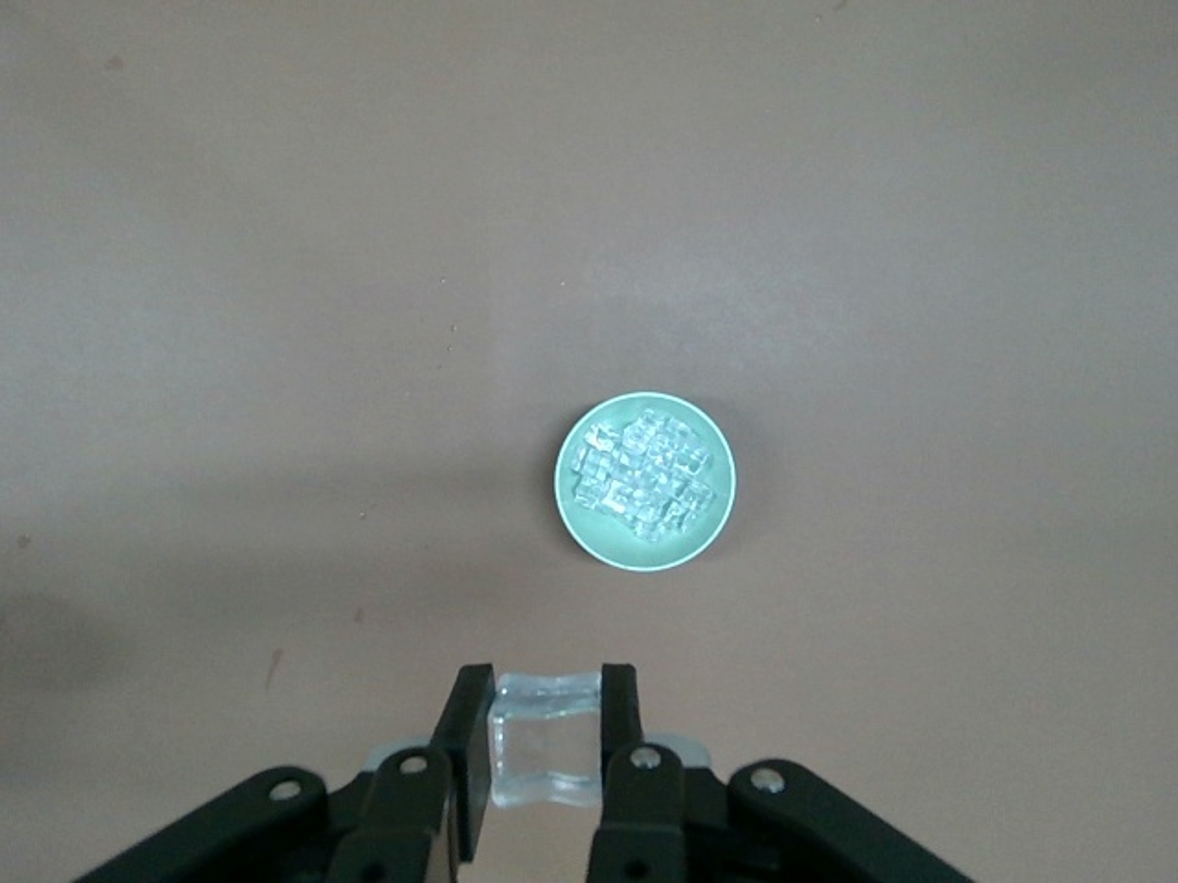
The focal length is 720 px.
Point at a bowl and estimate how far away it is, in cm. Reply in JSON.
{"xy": [575, 530], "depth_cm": 53.7}
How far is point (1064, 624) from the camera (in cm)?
59.8
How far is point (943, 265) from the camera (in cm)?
56.9
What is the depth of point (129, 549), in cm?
58.5
